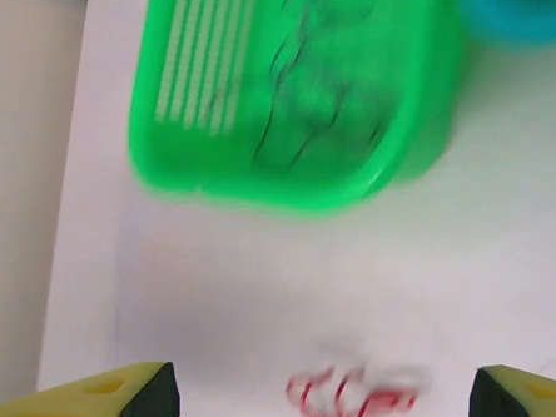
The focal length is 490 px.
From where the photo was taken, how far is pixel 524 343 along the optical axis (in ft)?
0.838

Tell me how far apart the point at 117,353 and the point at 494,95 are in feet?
1.519

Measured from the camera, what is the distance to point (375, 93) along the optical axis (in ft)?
1.137

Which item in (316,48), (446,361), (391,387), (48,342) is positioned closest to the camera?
(446,361)

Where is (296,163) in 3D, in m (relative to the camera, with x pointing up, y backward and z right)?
(0.036, -0.390, 0.015)

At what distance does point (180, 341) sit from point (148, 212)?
0.502 feet

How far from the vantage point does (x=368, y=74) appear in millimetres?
353

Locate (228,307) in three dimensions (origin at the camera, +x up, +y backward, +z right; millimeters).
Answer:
(-86, -431, -42)

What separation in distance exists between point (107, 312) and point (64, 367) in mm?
120

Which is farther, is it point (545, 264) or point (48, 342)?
point (48, 342)

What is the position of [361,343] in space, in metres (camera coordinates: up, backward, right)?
(-0.092, -0.330, 0.057)

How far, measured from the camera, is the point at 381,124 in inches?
13.26

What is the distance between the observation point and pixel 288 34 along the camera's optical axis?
42.2 cm

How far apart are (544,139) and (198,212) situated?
1.043ft

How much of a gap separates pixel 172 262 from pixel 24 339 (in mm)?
365

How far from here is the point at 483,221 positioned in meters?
0.282

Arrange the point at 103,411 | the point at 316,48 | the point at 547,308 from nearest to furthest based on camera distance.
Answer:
the point at 103,411
the point at 547,308
the point at 316,48

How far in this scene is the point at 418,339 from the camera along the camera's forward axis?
0.300 m

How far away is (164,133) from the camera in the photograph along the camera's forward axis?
0.402m

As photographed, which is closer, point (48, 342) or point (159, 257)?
point (159, 257)

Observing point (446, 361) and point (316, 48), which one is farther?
point (316, 48)

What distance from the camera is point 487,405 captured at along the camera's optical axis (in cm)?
8.3

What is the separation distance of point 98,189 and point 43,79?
0.805 ft
